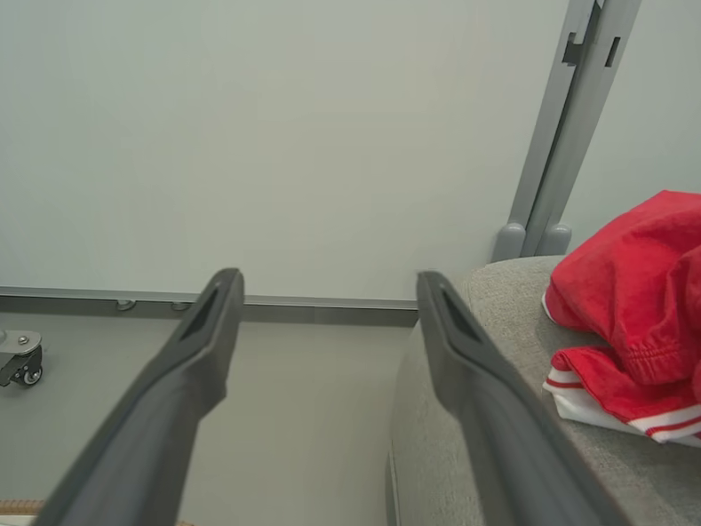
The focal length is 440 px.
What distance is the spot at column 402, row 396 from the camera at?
45 cm
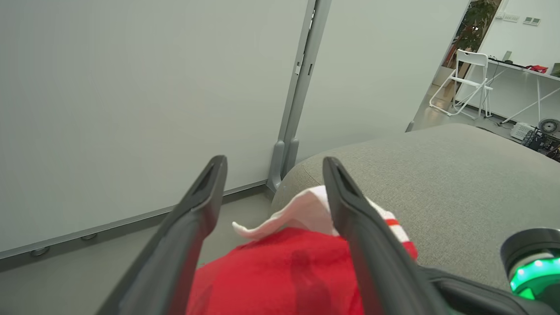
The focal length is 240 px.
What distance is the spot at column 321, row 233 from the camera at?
14 cm
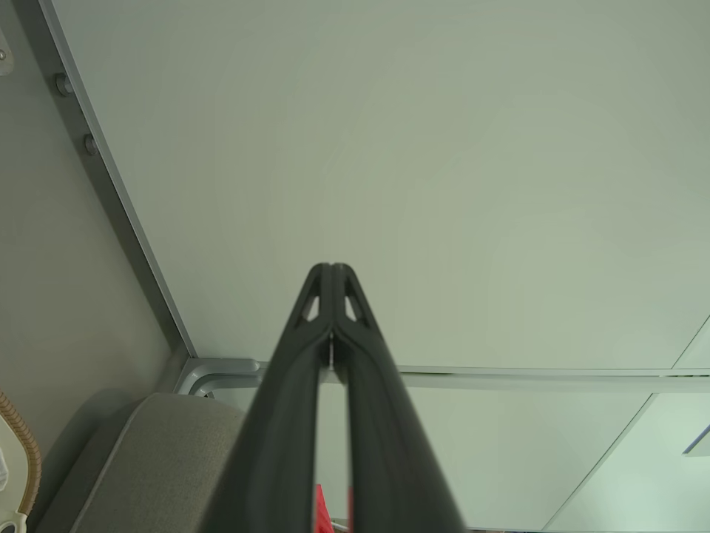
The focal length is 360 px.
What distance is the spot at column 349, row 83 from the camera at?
50 cm
